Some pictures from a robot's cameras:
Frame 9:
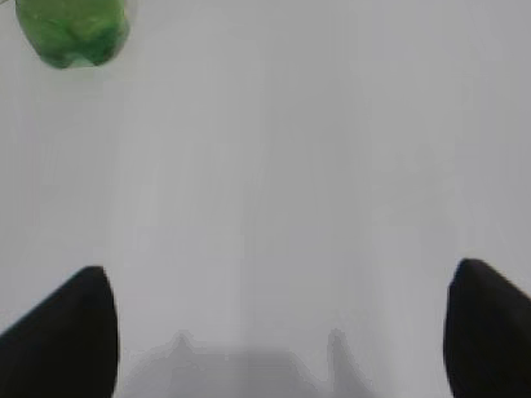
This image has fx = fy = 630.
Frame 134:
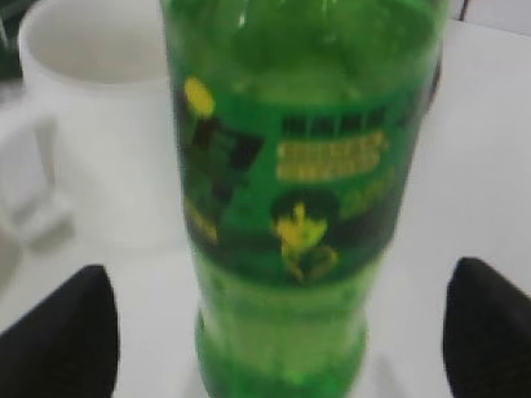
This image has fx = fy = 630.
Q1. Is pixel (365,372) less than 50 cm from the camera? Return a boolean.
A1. True

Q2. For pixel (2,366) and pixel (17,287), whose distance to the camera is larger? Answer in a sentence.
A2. My answer is pixel (17,287).

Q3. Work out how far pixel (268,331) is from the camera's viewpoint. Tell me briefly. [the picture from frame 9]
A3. Depth: 26.5 cm.

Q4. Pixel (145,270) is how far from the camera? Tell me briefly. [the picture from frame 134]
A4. 22.7 cm, roughly.

